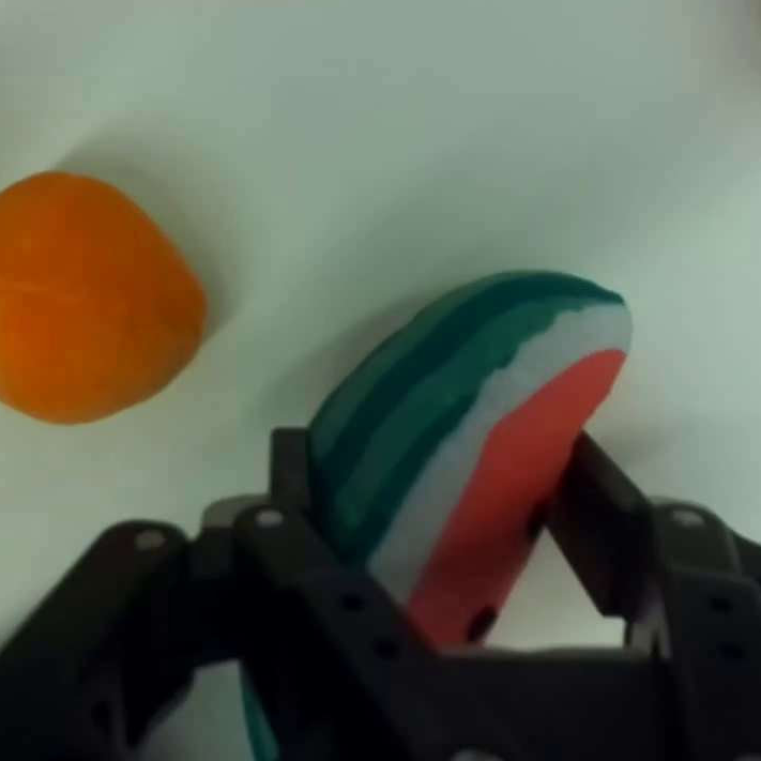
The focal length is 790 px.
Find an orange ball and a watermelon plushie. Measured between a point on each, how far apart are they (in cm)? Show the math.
Orange ball: at (69, 286), depth ≈ 15.2 cm
Watermelon plushie: at (444, 430), depth ≈ 13.5 cm
Offset across the image ≈ 7.4 cm
Depth offset = 15.2 − 13.5 = 1.7 cm
Straight-line distance = √(offset across the image² + depth offset²) = √(7.4² + 1.7²) = 7.6 cm
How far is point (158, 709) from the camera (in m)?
0.116
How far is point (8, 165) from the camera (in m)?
0.196
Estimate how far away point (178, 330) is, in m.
0.167
